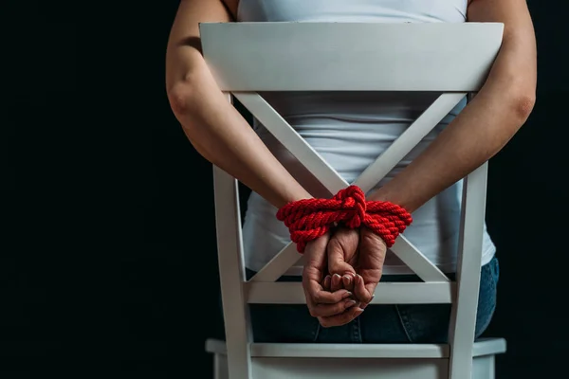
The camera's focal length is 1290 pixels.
range the point at 429,238 to the red rope located at 344,212: 0.18 meters.
the red rope depth: 1.72 meters.
depth reading for the chair seat: 1.82 meters.
measured depth of the point at 341,156: 1.82 meters.
depth reading for the point at 429,238: 1.85 meters.
